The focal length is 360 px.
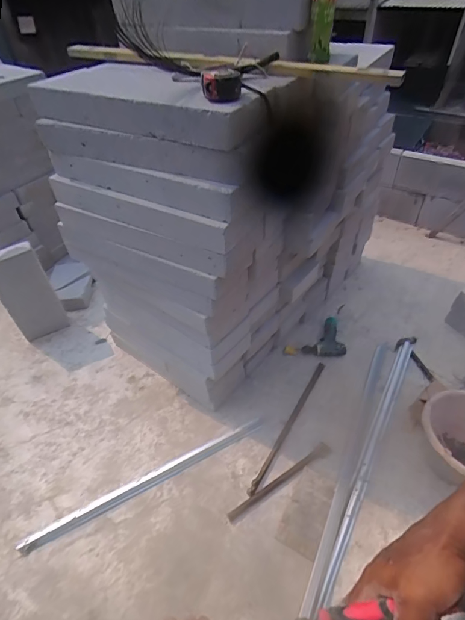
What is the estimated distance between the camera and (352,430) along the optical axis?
4.294ft

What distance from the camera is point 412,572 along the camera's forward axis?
0.278m

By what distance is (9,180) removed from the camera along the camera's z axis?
188.1cm

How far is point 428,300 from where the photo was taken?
5.950ft

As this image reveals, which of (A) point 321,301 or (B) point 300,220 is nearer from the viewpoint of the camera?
(B) point 300,220

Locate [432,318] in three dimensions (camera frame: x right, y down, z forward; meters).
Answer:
(0.935, 0.041, 1.702)

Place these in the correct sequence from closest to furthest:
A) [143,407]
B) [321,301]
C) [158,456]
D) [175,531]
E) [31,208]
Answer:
[175,531]
[158,456]
[143,407]
[321,301]
[31,208]

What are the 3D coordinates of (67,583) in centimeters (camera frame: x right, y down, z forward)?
(-47.2, 78.4, 104.4)

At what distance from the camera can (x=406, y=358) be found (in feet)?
5.141

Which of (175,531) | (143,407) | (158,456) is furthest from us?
(143,407)

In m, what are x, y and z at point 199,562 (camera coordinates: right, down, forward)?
(-0.096, 0.728, 1.050)

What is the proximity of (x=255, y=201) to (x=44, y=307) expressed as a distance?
4.056 ft

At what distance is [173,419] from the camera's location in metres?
1.418

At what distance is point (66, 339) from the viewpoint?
1746mm

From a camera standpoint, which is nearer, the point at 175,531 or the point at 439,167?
the point at 175,531

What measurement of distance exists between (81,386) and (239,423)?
0.679m

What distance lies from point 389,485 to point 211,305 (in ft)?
2.778

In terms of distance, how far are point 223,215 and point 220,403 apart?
2.752ft

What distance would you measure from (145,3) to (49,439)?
1515 millimetres

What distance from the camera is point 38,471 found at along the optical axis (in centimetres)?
129.2

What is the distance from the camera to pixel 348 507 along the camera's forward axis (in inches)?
45.31

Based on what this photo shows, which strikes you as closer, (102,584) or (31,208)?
(102,584)

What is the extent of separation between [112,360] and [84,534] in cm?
74.0
